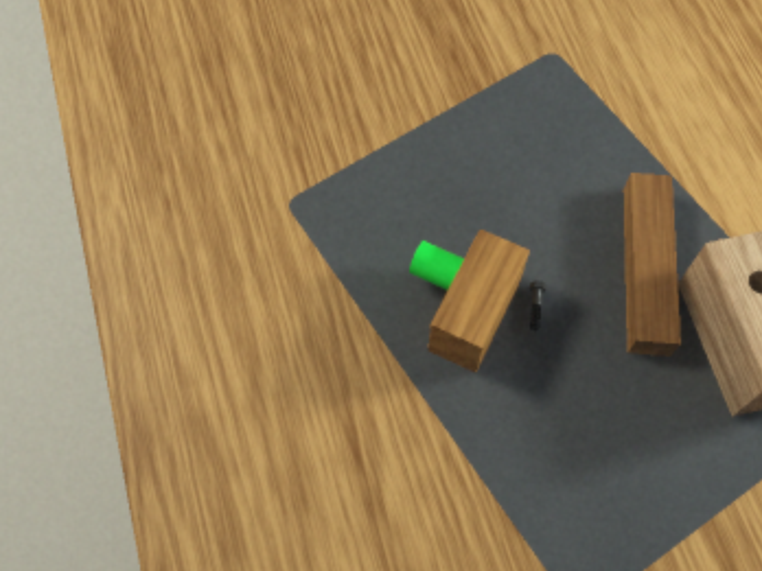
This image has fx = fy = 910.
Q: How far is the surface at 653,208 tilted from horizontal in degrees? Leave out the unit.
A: 0
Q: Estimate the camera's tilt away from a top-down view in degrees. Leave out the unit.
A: 24
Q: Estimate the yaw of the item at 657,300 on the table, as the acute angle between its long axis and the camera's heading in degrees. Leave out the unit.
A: 6
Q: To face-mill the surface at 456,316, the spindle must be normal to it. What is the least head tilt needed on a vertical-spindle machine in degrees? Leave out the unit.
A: 0
